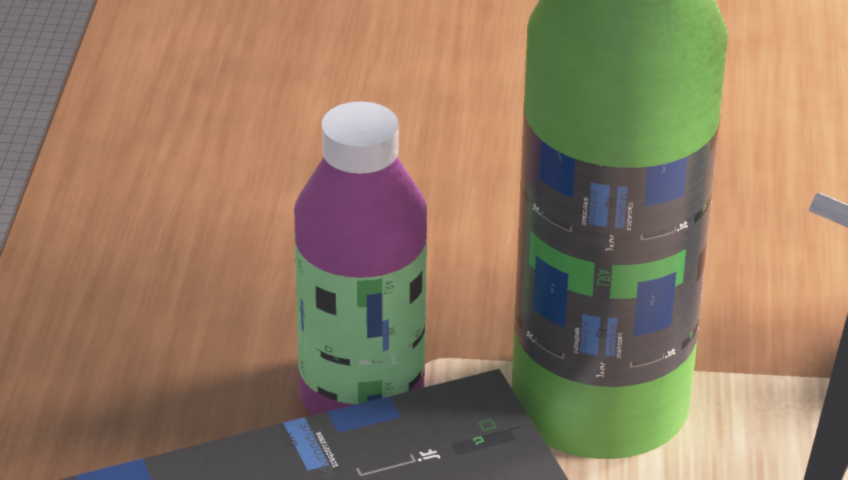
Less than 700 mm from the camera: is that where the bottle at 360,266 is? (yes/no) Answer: no
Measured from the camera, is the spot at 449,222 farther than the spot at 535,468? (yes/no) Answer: yes
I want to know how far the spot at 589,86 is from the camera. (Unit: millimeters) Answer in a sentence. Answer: I'd estimate 920 mm.
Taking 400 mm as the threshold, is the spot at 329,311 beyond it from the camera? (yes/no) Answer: yes
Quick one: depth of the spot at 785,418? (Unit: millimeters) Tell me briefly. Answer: Estimated at 1053 mm.
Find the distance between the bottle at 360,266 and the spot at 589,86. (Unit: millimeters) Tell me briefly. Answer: 129 mm or so.
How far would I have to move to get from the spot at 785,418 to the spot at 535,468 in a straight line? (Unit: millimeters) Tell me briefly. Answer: Best guess: 124 mm.
